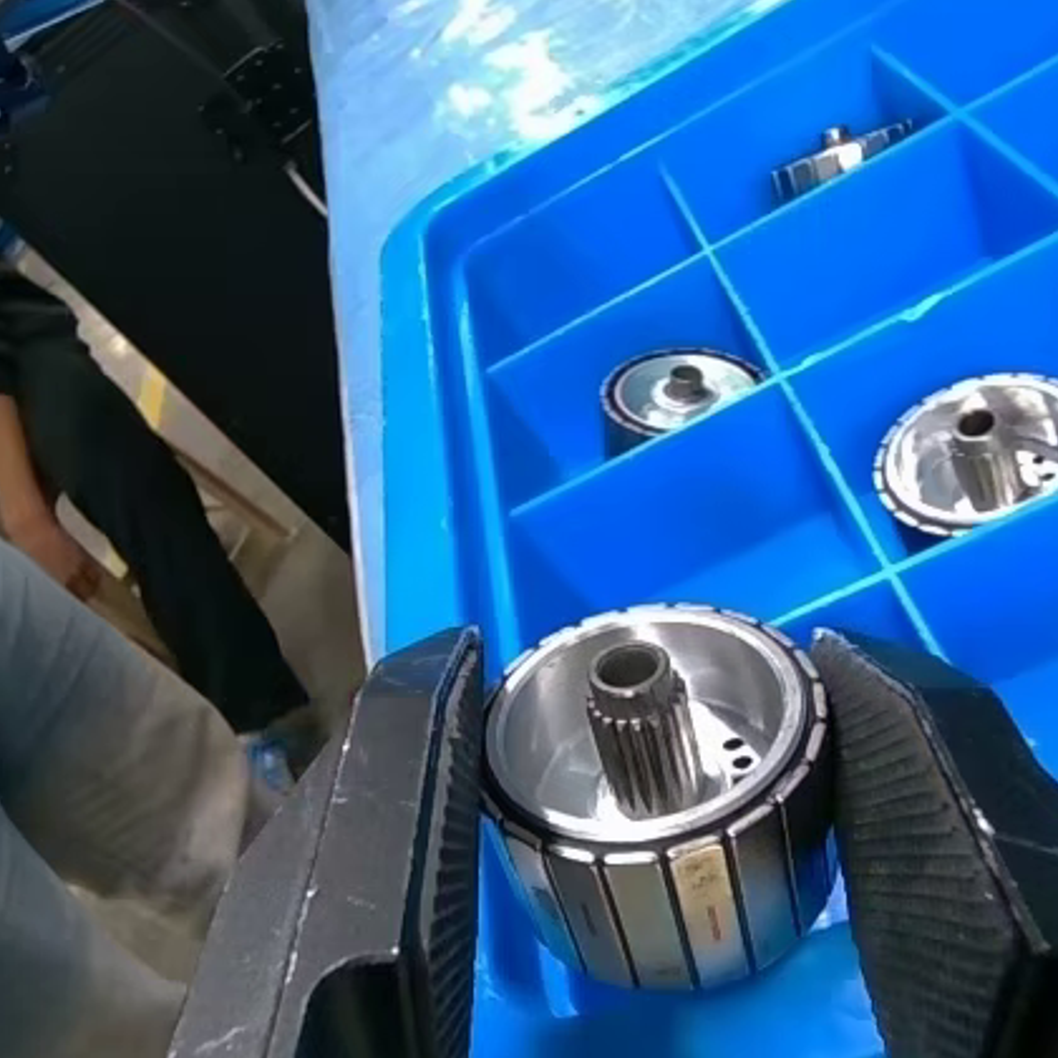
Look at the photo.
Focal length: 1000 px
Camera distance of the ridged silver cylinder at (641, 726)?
~8.5 centimeters
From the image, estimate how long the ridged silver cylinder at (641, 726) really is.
~1.6 centimeters
